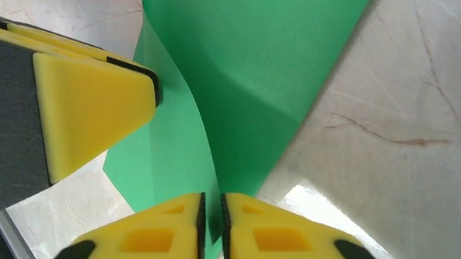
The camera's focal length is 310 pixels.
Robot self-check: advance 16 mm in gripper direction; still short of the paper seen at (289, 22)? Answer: yes
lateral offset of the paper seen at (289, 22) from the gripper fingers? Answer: 25 mm to the right
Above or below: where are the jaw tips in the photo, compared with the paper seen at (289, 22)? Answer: below
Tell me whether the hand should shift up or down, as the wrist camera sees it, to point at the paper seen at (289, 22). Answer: up
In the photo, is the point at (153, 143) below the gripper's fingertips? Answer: no
